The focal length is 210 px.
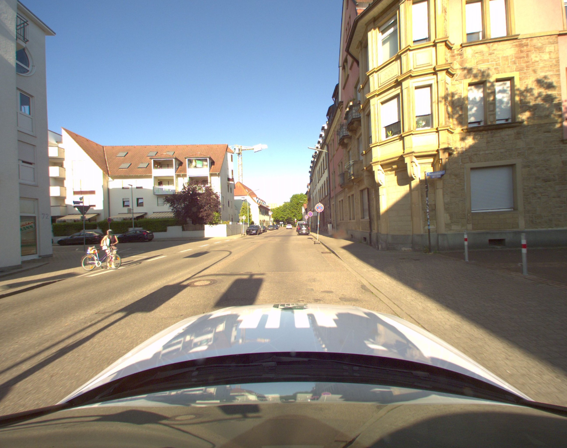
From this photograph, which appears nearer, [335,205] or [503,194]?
[503,194]

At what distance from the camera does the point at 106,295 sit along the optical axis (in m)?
6.00

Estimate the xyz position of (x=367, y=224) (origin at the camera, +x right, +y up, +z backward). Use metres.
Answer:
(4.70, -0.09, -12.53)

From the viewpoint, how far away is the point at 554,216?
822cm

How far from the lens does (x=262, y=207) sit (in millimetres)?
64101

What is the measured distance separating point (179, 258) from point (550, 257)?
50.8 ft

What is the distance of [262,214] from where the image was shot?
62.8 metres

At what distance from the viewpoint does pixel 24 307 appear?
5512 millimetres

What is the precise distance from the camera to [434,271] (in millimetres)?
6142

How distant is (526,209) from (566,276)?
491 centimetres

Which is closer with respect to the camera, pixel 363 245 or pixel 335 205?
pixel 363 245

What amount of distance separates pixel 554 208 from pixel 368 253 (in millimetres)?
7040

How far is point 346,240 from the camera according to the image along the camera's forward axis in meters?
15.9

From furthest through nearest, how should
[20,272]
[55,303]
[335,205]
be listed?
[335,205]
[20,272]
[55,303]

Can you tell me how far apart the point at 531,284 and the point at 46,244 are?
2084cm

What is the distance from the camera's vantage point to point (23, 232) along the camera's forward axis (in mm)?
8786

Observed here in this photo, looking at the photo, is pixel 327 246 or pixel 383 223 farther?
pixel 327 246

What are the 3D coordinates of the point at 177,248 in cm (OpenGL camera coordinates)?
(-900, -210, -1736)

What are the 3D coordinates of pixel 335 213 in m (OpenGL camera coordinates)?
(4.82, 0.90, -21.19)

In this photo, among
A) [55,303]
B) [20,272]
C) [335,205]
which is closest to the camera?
[55,303]

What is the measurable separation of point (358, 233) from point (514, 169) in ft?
25.4

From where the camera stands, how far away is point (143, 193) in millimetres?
31827

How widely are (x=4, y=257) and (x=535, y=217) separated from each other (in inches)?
813
